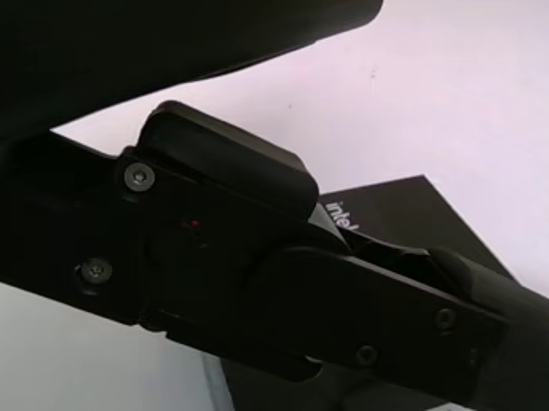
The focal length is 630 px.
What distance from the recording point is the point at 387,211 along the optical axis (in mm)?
197

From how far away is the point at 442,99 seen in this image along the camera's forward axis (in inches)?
13.48

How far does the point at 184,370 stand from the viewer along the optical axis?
0.663 ft

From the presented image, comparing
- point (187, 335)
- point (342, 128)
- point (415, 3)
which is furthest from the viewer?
point (415, 3)

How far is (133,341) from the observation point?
0.211 meters

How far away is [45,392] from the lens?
19.6 centimetres

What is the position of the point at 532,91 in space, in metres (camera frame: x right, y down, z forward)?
(0.150, -0.066, 0.349)

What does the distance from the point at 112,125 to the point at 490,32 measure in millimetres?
265

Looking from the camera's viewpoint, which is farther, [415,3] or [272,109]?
[415,3]

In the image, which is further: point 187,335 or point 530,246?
point 530,246

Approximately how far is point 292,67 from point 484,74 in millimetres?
117

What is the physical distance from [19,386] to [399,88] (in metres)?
0.246

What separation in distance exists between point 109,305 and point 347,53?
0.333 metres

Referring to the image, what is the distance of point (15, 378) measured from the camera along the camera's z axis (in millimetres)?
200

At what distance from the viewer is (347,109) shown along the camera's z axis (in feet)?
1.100

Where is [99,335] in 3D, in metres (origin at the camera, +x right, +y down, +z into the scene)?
(-0.057, 0.042, 0.214)

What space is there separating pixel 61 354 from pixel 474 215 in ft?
0.547

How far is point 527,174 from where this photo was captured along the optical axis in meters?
0.285

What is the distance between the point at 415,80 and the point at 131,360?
23.7 cm

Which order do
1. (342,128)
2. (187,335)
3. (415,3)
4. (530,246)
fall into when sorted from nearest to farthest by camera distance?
(187,335), (530,246), (342,128), (415,3)

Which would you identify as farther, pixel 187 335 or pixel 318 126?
pixel 318 126

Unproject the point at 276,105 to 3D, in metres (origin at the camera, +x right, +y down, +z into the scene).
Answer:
(0.002, -0.054, 0.340)

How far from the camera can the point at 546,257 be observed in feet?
0.788
